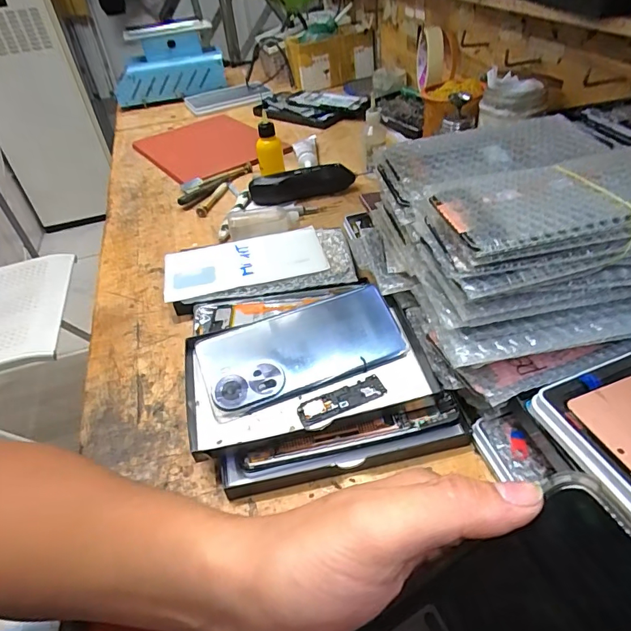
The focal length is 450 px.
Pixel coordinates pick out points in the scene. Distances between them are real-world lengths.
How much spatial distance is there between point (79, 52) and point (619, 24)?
203.3cm

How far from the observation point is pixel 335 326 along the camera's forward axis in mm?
377

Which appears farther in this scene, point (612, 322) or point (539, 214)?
point (612, 322)

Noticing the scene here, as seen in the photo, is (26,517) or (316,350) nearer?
(26,517)

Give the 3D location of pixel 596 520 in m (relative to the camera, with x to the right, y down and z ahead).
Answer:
(0.095, 0.070, 0.154)

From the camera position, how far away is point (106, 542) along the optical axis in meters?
0.211

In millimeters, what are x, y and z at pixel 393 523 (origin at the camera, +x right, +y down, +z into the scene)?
(27, 71, 155)

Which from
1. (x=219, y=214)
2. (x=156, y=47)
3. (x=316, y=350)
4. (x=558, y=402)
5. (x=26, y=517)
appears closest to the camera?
(x=26, y=517)

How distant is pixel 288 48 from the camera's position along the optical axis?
899mm

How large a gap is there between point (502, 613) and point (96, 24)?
2.004 meters

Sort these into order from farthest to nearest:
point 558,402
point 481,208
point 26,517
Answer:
point 481,208
point 558,402
point 26,517

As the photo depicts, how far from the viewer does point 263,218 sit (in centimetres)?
53.9

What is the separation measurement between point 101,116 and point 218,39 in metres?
0.890

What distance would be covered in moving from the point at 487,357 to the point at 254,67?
92.9cm

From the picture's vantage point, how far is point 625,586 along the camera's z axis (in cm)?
14.4

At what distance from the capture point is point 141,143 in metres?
0.799

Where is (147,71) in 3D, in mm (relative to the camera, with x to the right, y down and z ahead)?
(-320, -464, 863)

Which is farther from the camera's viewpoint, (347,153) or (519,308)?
(347,153)

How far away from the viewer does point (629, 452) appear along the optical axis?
23.4cm

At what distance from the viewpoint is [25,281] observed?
101.7cm

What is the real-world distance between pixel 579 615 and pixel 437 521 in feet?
0.173

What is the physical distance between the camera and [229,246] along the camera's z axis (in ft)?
1.600

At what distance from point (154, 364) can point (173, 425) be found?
0.074 m
